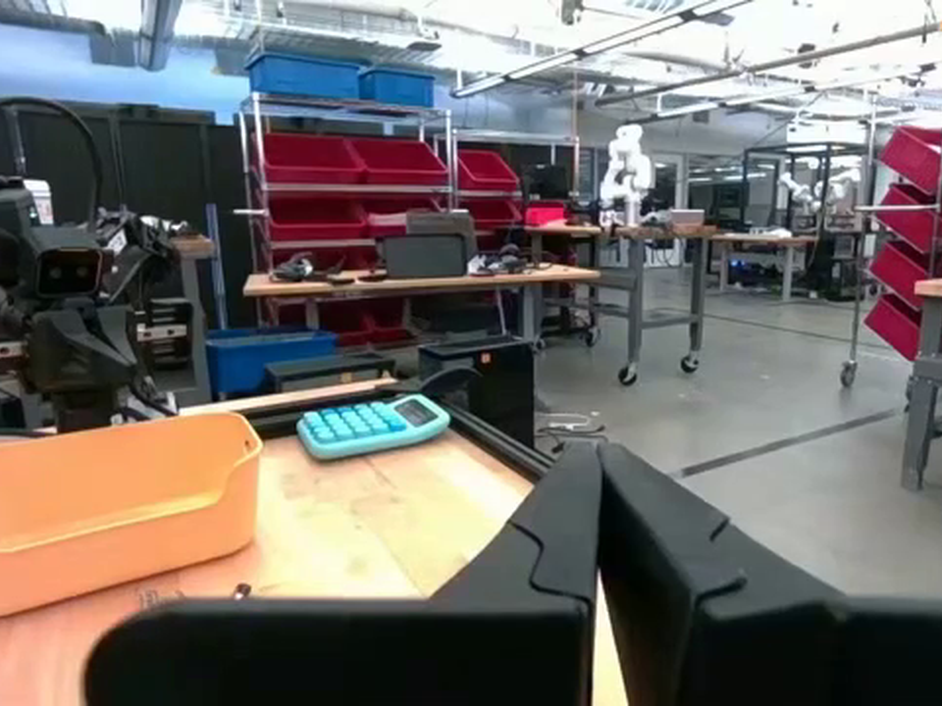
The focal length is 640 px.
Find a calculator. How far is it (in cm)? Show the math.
Location: (342, 432)
Endpoints: (301, 439), (445, 412)
Apparent size = √((445 - 301)² + (439 - 412)²) = 147 px
Actual size ≈ 15.9 cm
Depth = focal length · actual size / apparent size = 640 · 15.9 / 147 = 69.2 cm
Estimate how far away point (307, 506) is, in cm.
55.9
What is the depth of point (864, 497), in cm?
240.8
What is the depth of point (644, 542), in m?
0.072
